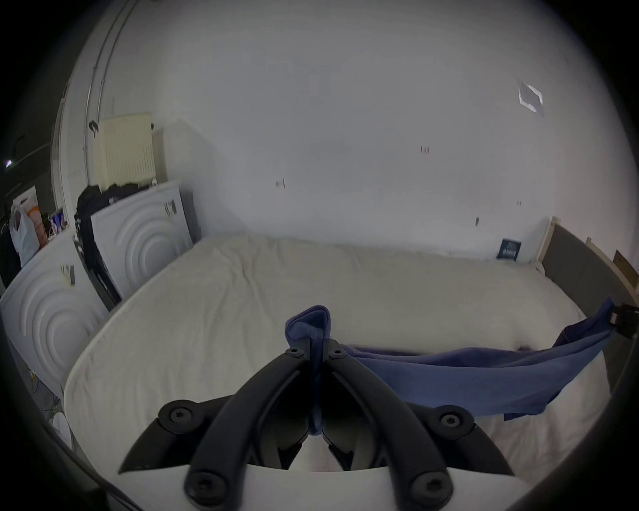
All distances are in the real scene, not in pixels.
The straight-line distance between the spot at pixel (476, 336) and the spot at pixel (281, 366) is 21.8in.
distance from the spot at pixel (463, 242) to the spot at pixel (380, 264) is roughly 20.3in
Measured from the camera, the spot at pixel (380, 264) is 27.4in away.
The spot at pixel (281, 366) has a depth from the camera of 3.0in.
Along the camera's viewing axis, the spot at pixel (242, 139) is 30.4in out.
The straight-line distance between the spot at pixel (463, 251) and the spot at pixel (242, 139) is 49.5in.
The z-distance from the camera to the spot at pixel (198, 131) is 30.6in.
